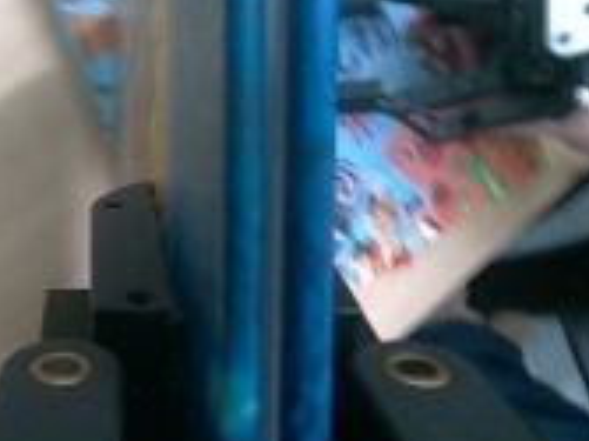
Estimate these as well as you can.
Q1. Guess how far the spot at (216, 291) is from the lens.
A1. 7.1 centimeters.

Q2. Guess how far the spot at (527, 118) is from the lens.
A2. 37.3 centimeters.

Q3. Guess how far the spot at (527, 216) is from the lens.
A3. 53.7 centimeters.

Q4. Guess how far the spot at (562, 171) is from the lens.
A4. 55.7 centimeters.

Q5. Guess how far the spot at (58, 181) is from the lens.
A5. 34.0 centimeters.

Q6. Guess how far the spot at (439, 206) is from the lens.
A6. 45.9 centimeters.

